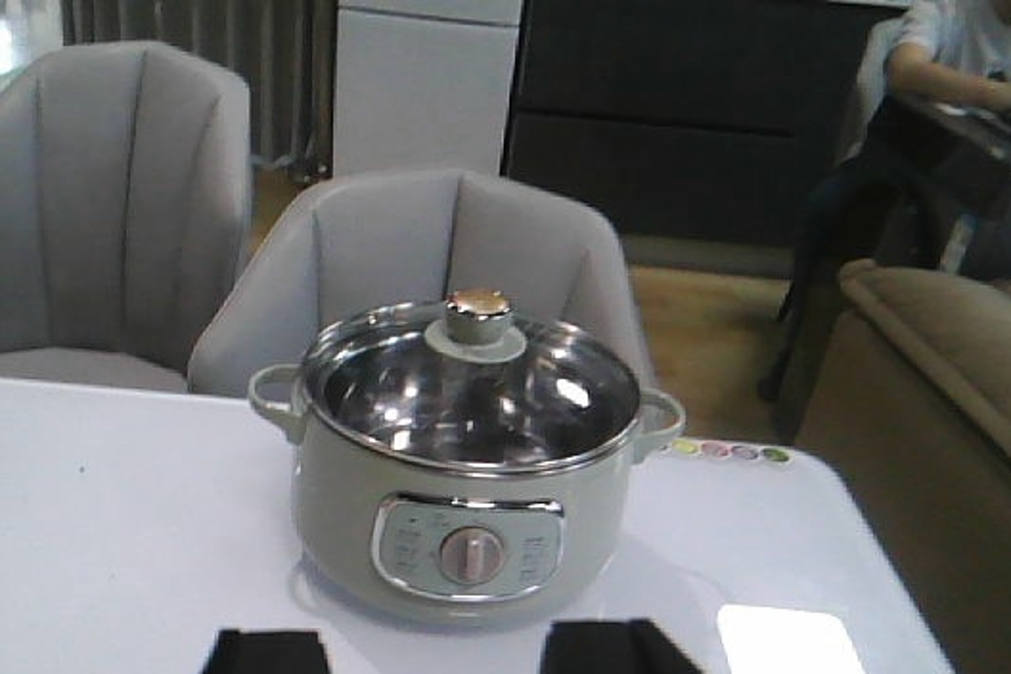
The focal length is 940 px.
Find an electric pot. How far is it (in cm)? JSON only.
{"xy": [447, 535], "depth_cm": 57.7}
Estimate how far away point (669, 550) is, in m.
0.75
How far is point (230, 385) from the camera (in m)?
0.93
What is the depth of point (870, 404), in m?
1.53
